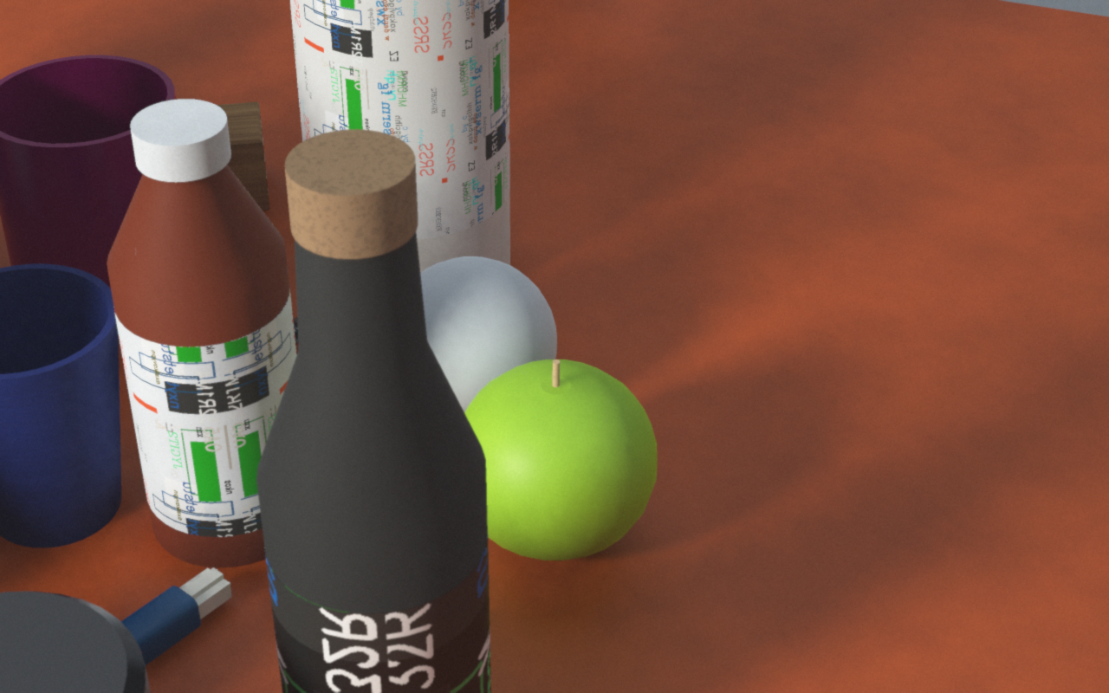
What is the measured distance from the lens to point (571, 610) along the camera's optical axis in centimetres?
61.0

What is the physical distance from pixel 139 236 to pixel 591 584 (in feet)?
0.65

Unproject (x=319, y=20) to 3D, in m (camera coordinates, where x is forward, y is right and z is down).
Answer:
(0.678, -0.091, -0.126)

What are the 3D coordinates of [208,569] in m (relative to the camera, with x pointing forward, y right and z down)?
(0.610, -0.121, 0.078)

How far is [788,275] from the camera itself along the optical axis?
778 millimetres

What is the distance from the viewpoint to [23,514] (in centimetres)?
62.0

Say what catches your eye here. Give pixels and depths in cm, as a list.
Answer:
- plug (177, 612): 58.9 cm

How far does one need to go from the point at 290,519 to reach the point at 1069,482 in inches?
13.69

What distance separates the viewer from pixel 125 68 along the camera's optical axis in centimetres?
76.3

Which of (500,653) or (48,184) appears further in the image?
(48,184)

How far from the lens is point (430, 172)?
708mm

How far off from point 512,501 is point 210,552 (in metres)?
0.11

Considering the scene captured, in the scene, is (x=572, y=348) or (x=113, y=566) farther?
(x=572, y=348)

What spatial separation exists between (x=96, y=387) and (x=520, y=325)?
0.15 m

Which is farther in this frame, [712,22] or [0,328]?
[712,22]

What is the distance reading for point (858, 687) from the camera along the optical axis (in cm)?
58.2

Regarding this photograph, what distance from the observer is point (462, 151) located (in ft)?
2.33

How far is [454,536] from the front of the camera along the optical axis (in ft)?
1.46
